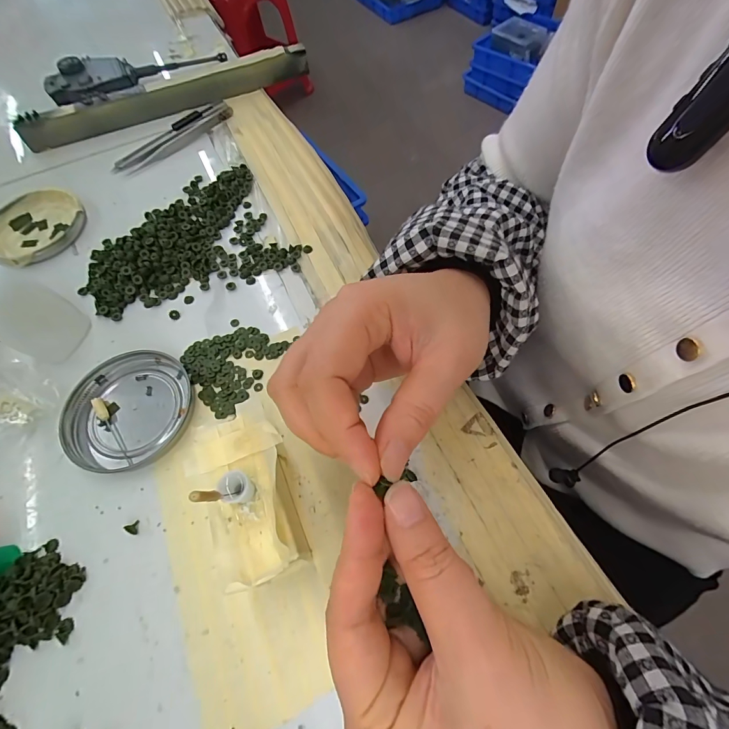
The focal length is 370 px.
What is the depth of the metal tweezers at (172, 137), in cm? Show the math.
Edges: (114, 172), (227, 104)
Physical size across the line of sight ≈ 13.0 cm
Apparent size = √((227 − 114)² + (172 − 104)²) = 132 px
Depth = focal length × physical size ÷ apparent size = 370 × 13.0 ÷ 132 = 36.4 cm
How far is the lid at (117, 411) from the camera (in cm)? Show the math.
Edges: (61, 411), (191, 411)
Physical size across the line of sight ≈ 8.3 cm
Apparent size = 191 − 61 = 130 px
Depth = focal length × physical size ÷ apparent size = 370 × 8.3 ÷ 130 = 23.6 cm
